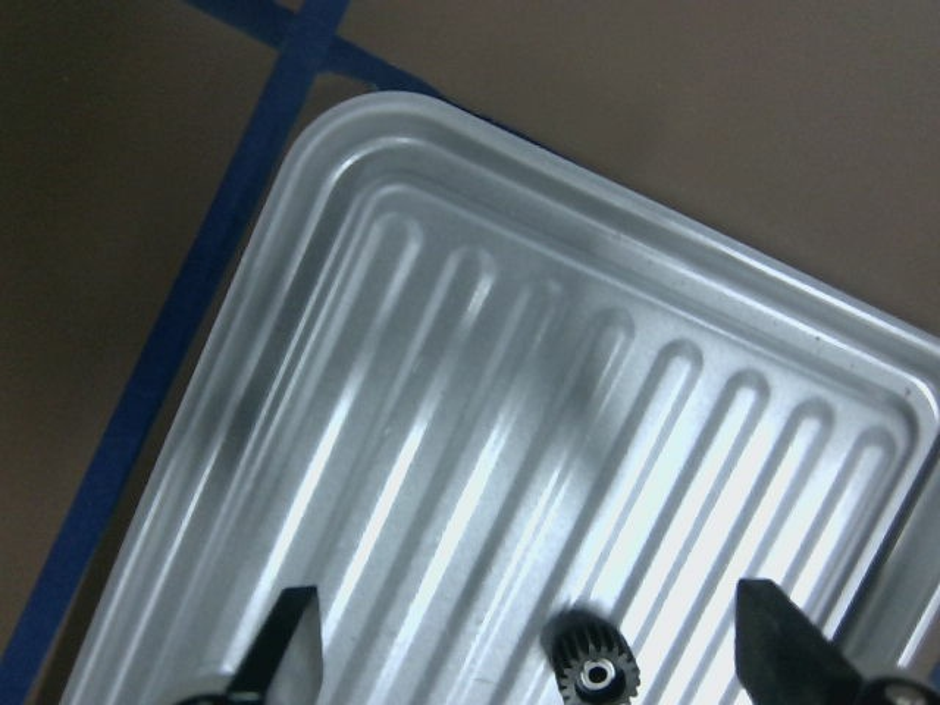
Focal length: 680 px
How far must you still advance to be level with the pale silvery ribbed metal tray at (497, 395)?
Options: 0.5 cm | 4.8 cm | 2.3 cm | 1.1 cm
2.3 cm
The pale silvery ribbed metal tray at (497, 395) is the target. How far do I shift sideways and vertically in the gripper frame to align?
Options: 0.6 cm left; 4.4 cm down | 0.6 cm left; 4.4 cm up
0.6 cm left; 4.4 cm up
